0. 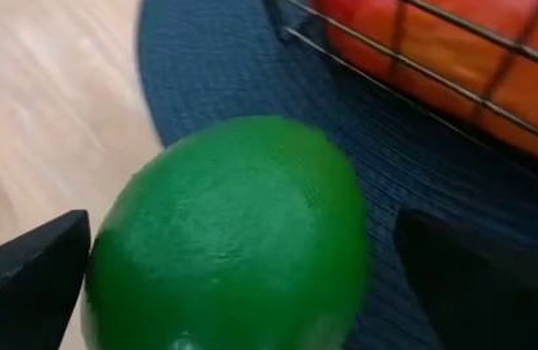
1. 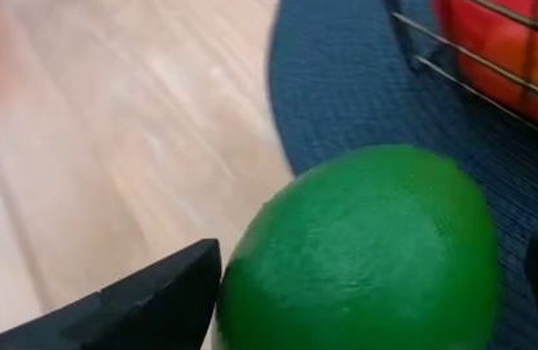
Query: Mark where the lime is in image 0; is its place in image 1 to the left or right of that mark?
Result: Right.
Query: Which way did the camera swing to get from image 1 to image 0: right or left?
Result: Right.
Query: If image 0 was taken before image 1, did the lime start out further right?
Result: No.
